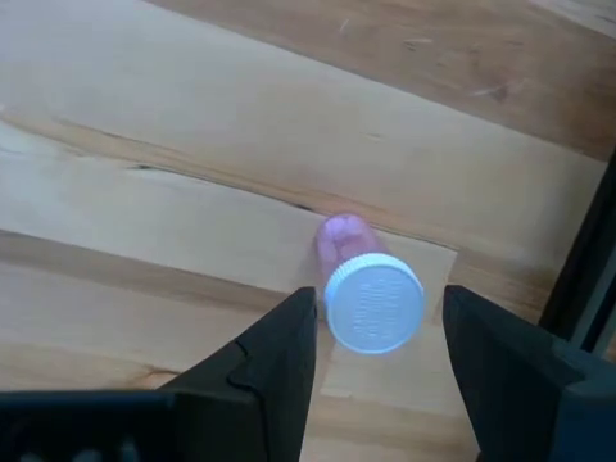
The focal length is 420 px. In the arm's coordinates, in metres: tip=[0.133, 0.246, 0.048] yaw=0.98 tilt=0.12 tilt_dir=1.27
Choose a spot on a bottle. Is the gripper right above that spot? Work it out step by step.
Bottle: at (374, 290)
Going straight down, the gripper lands at: (387, 302)
Error right in the picture ≈ -0.004 m
Error up in the picture ≈ 0.007 m
Picture right, in the arm's axes = (cos(yaw), sin(yaw)) = (cos(0.98), sin(0.98)) = (0.557, 0.830)
Picture up, in the arm's axes = (-sin(yaw), cos(yaw)) = (-0.830, 0.557)
Move = error right × picture right + error up × picture up = -0.004 × (0.557, 0.830) + 0.007 × (-0.830, 0.557) = (-0.008, 0.001) m
Goal = tip + move = (0.133, 0.246) + (-0.008, 0.001) = (0.125, 0.247) m
Distance to move = √((-0.008)² + 0.001²) = 0.008 m
Lined up (within 0.02 m)? 0.008 < 0.02, so yes
